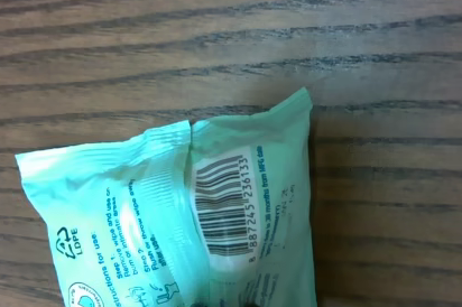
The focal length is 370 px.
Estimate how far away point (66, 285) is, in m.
0.101
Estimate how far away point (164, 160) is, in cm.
9.4
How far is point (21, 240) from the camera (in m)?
0.123
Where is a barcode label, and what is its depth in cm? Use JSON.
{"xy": [223, 178], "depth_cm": 8.2}
